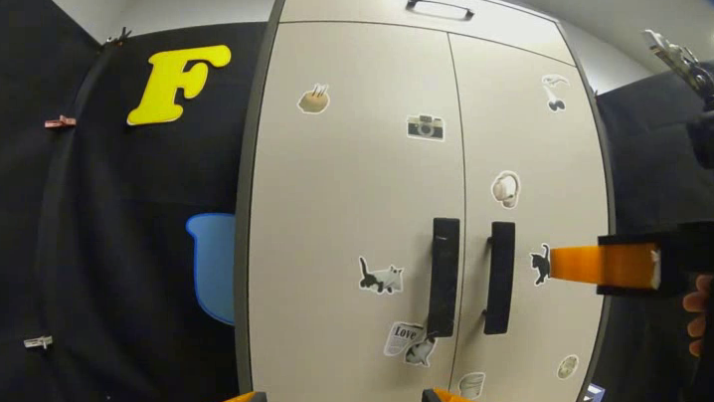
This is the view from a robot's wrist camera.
Work out how far pixel x=478, y=77 is from pixel x=590, y=150. In inches, please.
Answer:
8.6 in
Of pixel x=170, y=128 and pixel x=478, y=77, which one is farther from the camera?
Answer:
Pixel x=170, y=128
How far from the camera would you say pixel x=473, y=307 is in inches?
Answer:
14.2 in
please estimate depth for pixel x=522, y=335
In inches, please.
Answer:
14.0 in
What's the distance to pixel x=244, y=318 from the camera position in inches?
Answer:
13.2 in
Roughly how far is pixel x=473, y=307 from pixel x=170, y=128 in the actual scene in inches?
Answer:
33.9 in
From where this photo was taken, how far away is pixel x=590, y=150 in inches?
Answer:
15.8 in
